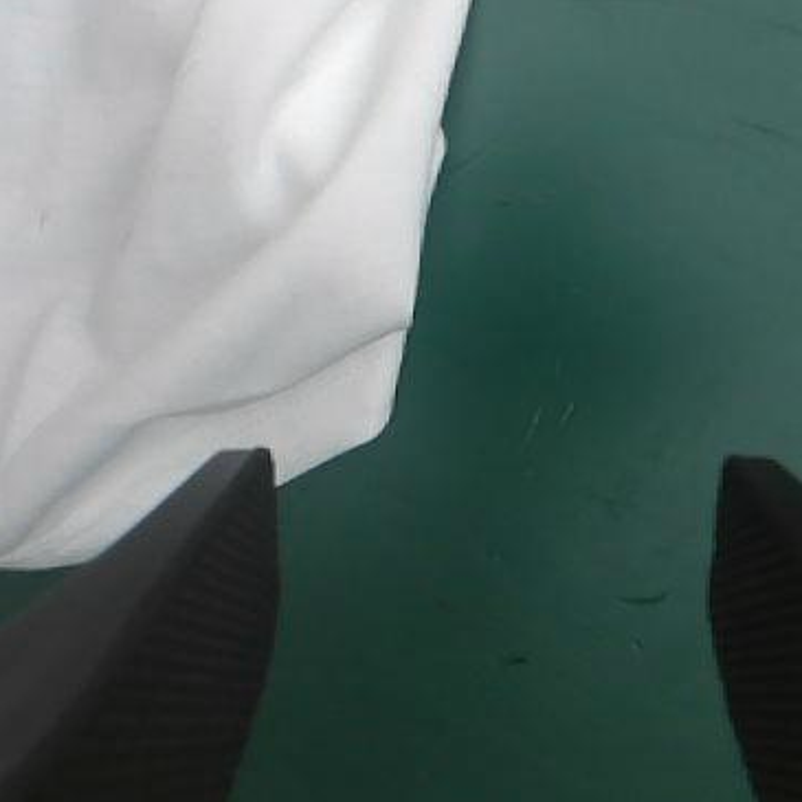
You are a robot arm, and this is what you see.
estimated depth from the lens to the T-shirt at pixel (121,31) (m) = 0.226
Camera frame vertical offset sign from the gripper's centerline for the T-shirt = up
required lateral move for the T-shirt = left
